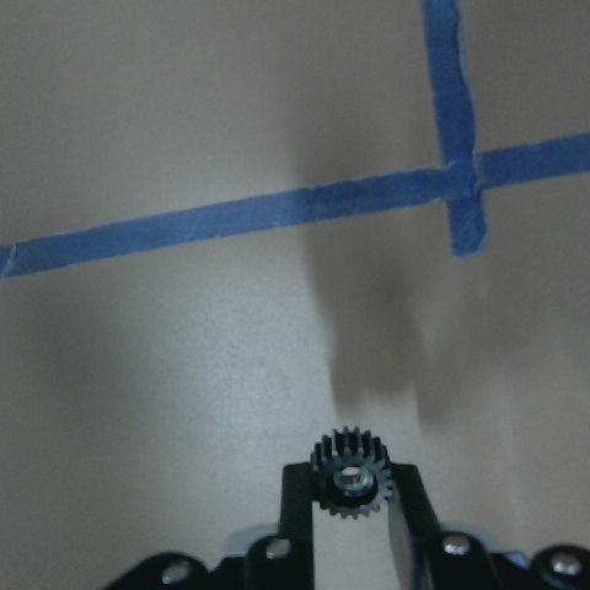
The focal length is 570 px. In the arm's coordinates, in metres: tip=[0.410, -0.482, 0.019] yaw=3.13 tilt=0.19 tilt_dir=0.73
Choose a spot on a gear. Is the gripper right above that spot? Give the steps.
Gear: at (349, 461)
Going straight down, the gripper lands at: (349, 500)
Error right in the picture ≈ 0.000 m
Error up in the picture ≈ 0.013 m
Picture right, in the arm's axes = (cos(yaw), sin(yaw)) = (cos(3.13), sin(3.13)) = (-1.000, 0.012)
Picture up, in the arm's axes = (-sin(yaw), cos(yaw)) = (-0.012, -1.000)
Move = error right × picture right + error up × picture up = 0.000 × (-1.000, 0.012) + 0.013 × (-0.012, -1.000) = (0.000, -0.013) m
Target = tip + move = (0.410, -0.482) + (0.000, -0.013) = (0.410, -0.495) m
Length of the move = √(0.000² + (-0.013)²) = 0.013 m
Lined up (within 0.02 m)? 0.013 < 0.02, so yes
